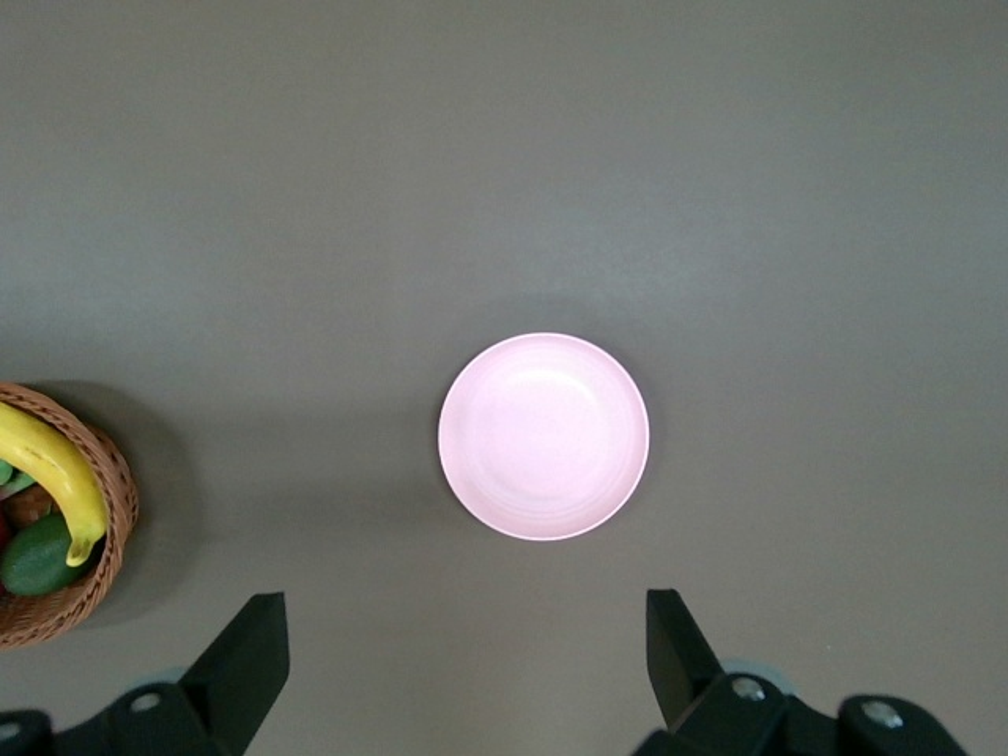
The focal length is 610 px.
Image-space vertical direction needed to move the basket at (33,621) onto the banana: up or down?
up
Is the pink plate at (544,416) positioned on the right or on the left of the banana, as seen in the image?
right
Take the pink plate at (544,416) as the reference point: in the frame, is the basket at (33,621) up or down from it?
down
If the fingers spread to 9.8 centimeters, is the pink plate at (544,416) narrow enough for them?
no
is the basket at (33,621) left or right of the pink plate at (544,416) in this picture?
left
